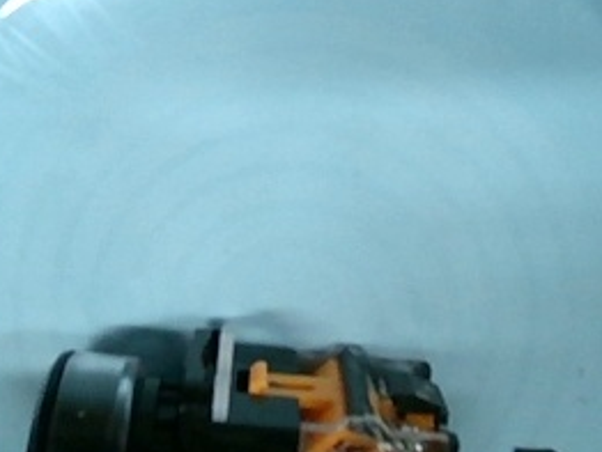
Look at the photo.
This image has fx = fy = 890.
(1) Tell me the distance between the camera and the blue plate near (320, 14).
(A) 0.368 m
(B) 0.145 m
(C) 0.231 m
(D) 0.091 m
Solution: (B) 0.145 m
(2) How far into the scene is the point at (175, 427), counting from the camera?
(A) 0.037 m
(B) 0.145 m
(C) 0.074 m
(D) 0.019 m
Solution: (B) 0.145 m
(3) Estimate how far from the lens the point at (28, 324) is.
(A) 0.039 m
(B) 0.334 m
(C) 0.080 m
(D) 0.163 m
Solution: (D) 0.163 m
(4) Give me the depth of the point at (499, 306).
(A) 0.607 m
(B) 0.159 m
(C) 0.249 m
(D) 0.389 m
Solution: (B) 0.159 m
(5) What distance is the point at (152, 239) from the camera at?
(A) 0.084 m
(B) 0.045 m
(C) 0.158 m
(D) 0.024 m
Solution: (C) 0.158 m
